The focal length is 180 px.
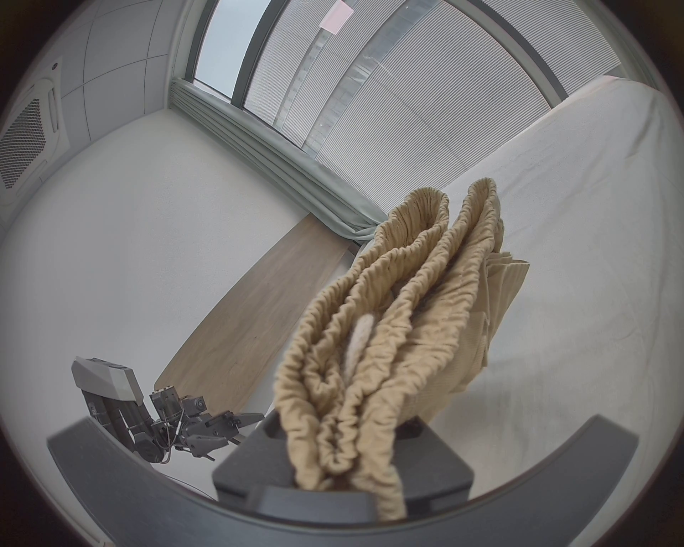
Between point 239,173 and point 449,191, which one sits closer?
point 449,191

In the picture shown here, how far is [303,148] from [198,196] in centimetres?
81.7

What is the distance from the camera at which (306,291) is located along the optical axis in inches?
42.28

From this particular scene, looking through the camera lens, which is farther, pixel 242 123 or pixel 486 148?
pixel 242 123

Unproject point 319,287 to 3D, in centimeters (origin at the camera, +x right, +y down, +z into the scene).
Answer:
(-13.8, 7.9, 112.0)

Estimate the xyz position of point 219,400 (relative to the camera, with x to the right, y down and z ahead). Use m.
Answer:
(-0.547, 0.564, 0.634)

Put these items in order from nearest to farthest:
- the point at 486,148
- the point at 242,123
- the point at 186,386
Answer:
the point at 186,386 < the point at 486,148 < the point at 242,123

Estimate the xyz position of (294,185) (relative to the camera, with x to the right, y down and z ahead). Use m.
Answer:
(-0.330, -0.624, 1.196)

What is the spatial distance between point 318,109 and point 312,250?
968 mm

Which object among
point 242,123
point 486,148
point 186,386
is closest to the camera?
point 186,386

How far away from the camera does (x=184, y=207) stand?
35.34 inches

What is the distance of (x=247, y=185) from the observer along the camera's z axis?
1193 mm

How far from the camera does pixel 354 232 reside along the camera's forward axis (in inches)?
50.09

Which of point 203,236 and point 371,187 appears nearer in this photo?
point 203,236

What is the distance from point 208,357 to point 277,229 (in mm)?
857

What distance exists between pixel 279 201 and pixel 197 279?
79.2 centimetres

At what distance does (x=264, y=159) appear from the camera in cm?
113.8

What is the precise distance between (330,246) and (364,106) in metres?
0.939

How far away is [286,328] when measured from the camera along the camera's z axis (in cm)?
92.7

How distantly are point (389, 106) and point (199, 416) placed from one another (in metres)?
1.434

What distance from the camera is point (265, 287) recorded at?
96.3 cm

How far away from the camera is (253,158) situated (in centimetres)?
116.3

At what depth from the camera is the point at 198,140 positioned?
111.1 centimetres
